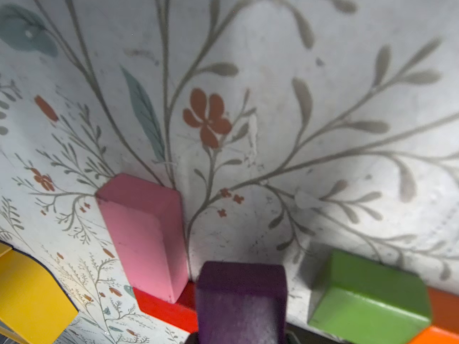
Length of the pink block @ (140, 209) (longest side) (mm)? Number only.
62
